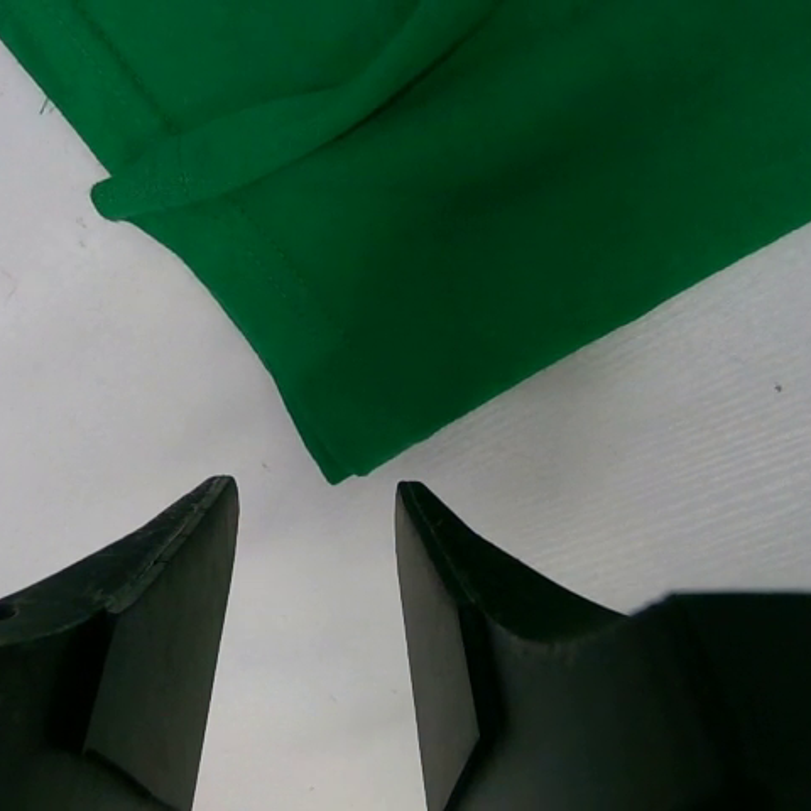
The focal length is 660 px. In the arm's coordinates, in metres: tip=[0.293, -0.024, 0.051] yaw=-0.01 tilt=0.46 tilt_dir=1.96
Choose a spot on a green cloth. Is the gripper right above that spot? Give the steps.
Green cloth: pixel (426, 195)
Where the gripper would land: (342, 424)
Gap right in the picture ≈ 0.018 m
Gap up in the picture ≈ 0.060 m
Picture right, in the arm's axes = (cos(yaw), sin(yaw)) = (cos(-0.01), sin(-0.01)) = (1.000, -0.010)
Picture up, in the arm's axes = (-sin(yaw), cos(yaw)) = (0.010, 1.000)
Move = gap right × picture right + gap up × picture up = 0.018 × (1.000, -0.010) + 0.060 × (0.010, 1.000) = (0.019, 0.060) m
Target = tip + move = (0.293, -0.024) + (0.019, 0.060) = (0.312, 0.036) m
Distance to move = √(0.019² + 0.060²) = 0.063 m
Lined up (within 0.02 m)? 0.063 ≥ 0.02, so no
